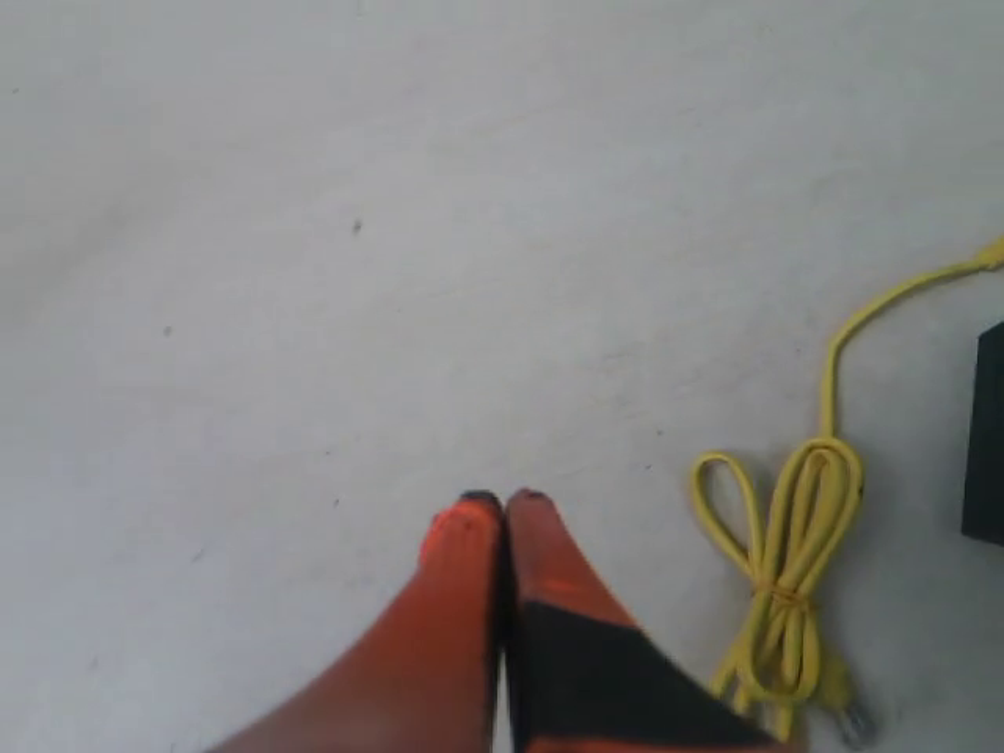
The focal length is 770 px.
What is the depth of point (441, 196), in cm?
32.9
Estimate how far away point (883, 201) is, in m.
0.33
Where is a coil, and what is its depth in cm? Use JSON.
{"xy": [788, 542], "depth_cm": 27.1}
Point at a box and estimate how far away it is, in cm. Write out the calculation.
Location: (987, 455)
Endpoints: (982, 333), (982, 540)
Span in pixels = 540 - 333 = 207 px
Physical span ≈ 8.2 cm
Depth = focal length × physical span / span in pixels = 770 × 8.2 / 207 = 30.5 cm
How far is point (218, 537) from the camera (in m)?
0.28
